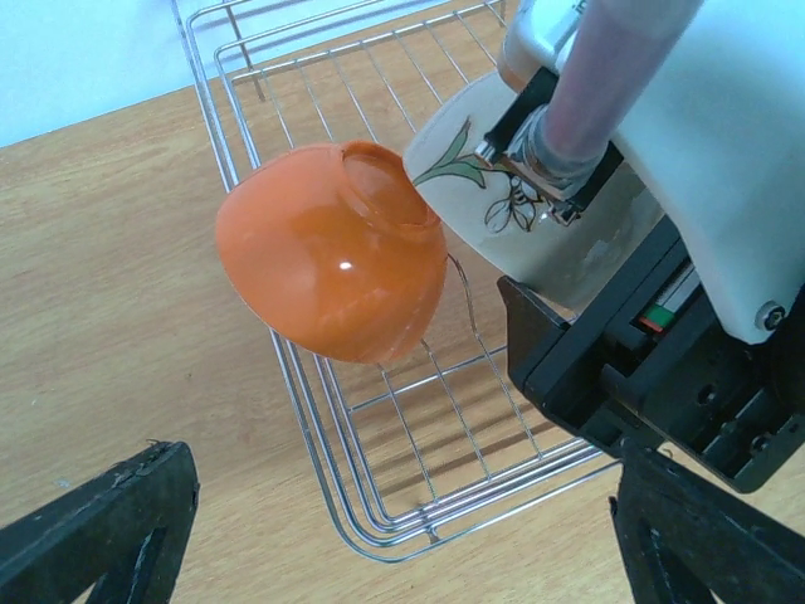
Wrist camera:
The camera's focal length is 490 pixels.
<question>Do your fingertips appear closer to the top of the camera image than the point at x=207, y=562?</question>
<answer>yes</answer>
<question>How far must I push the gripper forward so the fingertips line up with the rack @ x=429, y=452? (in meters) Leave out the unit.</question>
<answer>0.147</answer>
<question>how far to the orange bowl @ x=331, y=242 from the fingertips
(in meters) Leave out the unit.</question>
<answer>0.121</answer>
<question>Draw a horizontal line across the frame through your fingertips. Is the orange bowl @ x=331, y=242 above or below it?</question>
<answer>above</answer>
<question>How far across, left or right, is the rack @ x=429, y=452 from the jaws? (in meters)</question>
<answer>right: 0.015</answer>
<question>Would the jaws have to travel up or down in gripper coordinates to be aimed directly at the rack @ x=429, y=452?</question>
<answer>down</answer>
